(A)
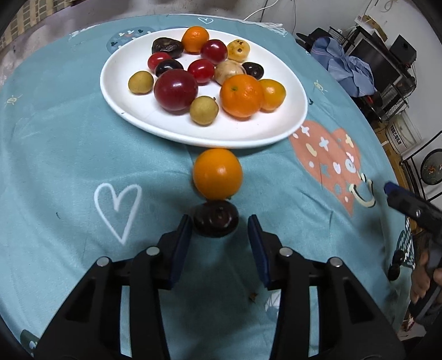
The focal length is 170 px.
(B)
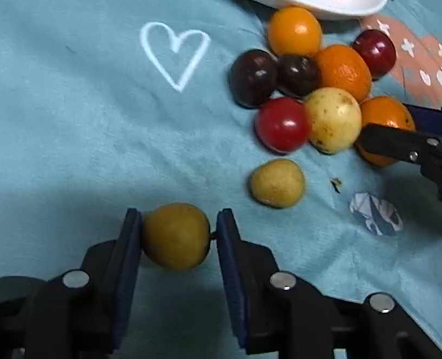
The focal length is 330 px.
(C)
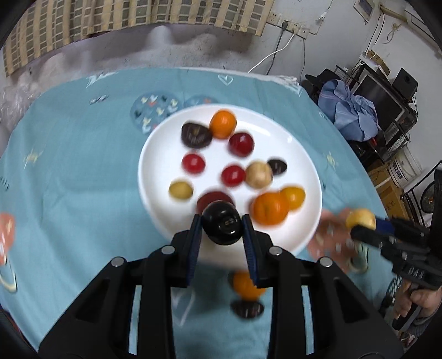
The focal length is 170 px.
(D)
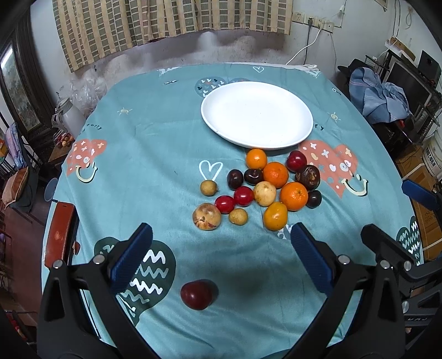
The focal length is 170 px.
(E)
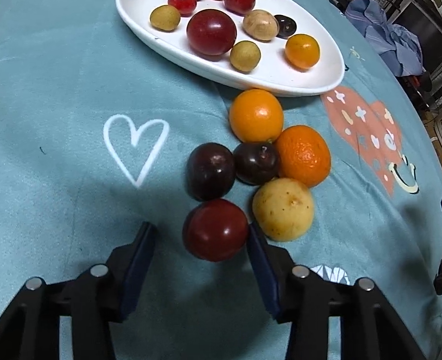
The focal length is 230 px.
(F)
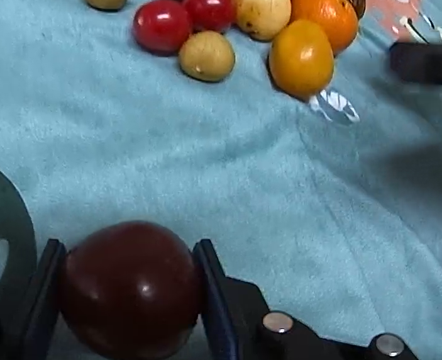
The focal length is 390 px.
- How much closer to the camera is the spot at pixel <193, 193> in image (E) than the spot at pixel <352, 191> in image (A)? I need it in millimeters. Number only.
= 55
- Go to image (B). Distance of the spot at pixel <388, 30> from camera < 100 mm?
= No
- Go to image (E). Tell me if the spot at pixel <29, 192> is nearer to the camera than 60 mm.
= No
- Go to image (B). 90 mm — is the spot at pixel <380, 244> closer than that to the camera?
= No
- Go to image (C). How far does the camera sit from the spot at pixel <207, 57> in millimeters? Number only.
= 783
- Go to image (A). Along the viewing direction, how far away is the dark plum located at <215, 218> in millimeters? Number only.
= 110
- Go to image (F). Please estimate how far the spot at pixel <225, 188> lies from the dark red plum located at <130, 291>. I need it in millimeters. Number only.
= 91
